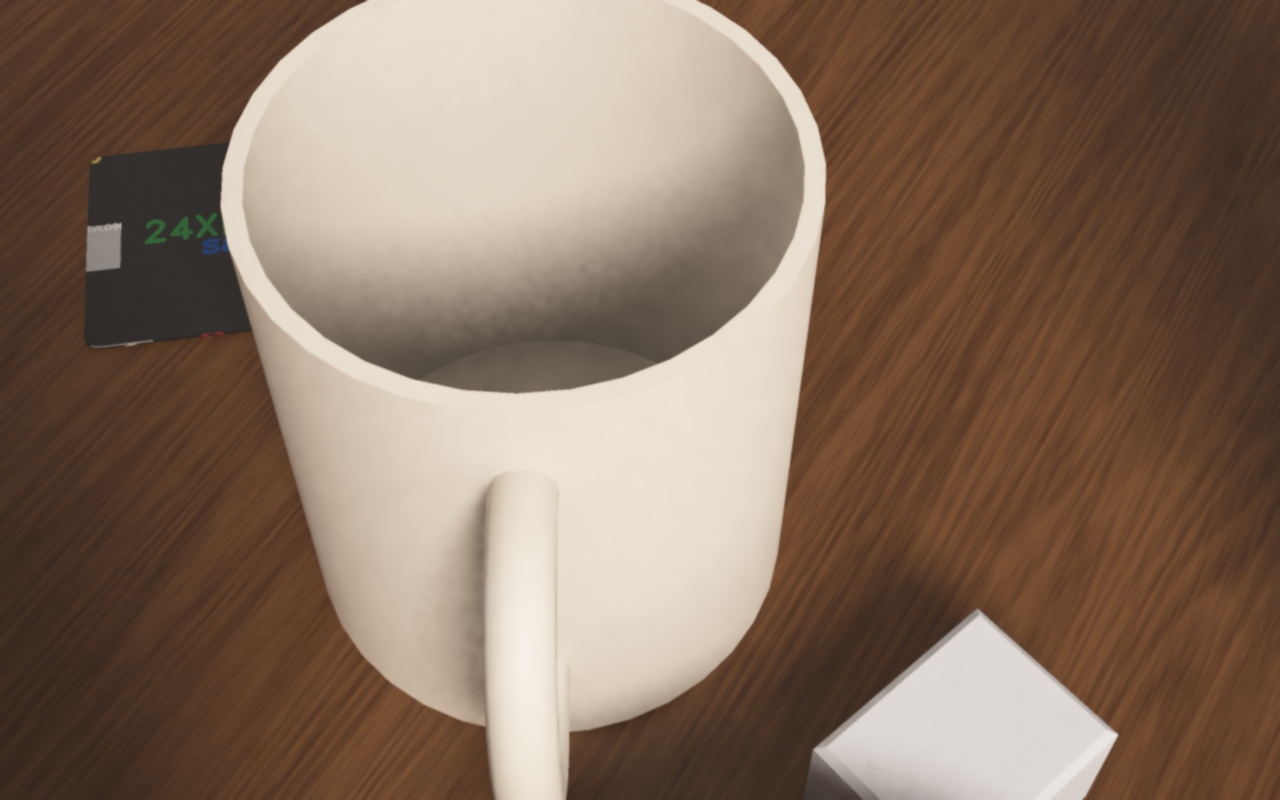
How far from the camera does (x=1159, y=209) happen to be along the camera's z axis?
38.3 cm

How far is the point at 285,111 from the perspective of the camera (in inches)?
10.55

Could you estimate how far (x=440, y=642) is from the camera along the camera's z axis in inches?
11.36

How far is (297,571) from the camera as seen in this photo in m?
0.329

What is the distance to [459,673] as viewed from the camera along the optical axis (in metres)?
0.296

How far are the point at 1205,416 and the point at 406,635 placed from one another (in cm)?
16.7

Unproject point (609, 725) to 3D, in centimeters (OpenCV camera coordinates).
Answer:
(-0.5, 5.8, 31.1)

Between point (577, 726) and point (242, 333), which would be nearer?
point (577, 726)

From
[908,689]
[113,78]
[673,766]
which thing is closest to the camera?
[908,689]

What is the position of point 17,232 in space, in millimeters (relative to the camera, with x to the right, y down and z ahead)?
(-134, -36, 378)

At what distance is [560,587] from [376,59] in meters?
0.090

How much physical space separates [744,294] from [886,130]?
0.103 metres

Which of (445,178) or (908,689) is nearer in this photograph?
(908,689)

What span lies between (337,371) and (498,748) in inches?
2.17

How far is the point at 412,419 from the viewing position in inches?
9.24

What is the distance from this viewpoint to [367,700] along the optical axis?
1.030 ft

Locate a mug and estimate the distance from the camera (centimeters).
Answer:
[533, 273], 33.8 centimeters

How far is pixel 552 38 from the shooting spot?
0.289m
